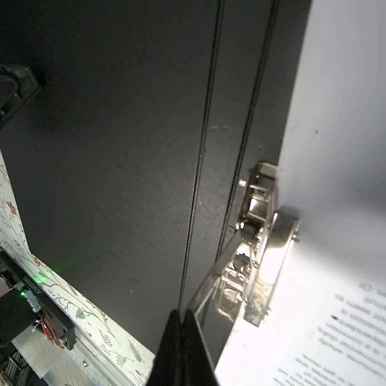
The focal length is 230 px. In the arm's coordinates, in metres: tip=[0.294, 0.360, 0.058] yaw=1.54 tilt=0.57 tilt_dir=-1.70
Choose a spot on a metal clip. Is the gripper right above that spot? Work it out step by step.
Metal clip: at (255, 249)
Spot straight below the gripper: (222, 262)
Error right in the picture ≈ 0.017 m
Error up in the picture ≈ 0.018 m
Picture right, in the arm's axes = (cos(yaw), sin(yaw)) = (cos(1.54), sin(1.54)) = (0.031, 1.000)
Picture up, in the arm's axes = (-sin(yaw), cos(yaw)) = (-1.000, 0.031)
Move = error right · picture right + error up · picture up = 0.017 · (0.031, 1.000) + 0.018 · (-1.000, 0.031) = (-0.017, 0.018) m
Target = tip + move = (0.294, 0.360) + (-0.017, 0.018) = (0.277, 0.378) m
Distance to move = √((-0.017)² + 0.018²) = 0.025 m
Lined up (within 0.02 m)? 0.025 ≥ 0.02, so no
